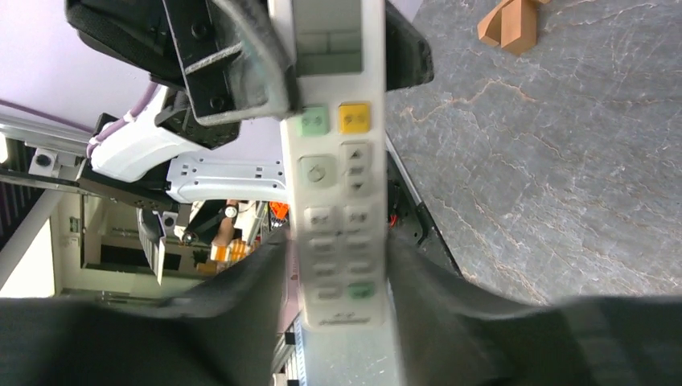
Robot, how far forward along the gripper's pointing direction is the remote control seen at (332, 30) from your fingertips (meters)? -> 0.027 m
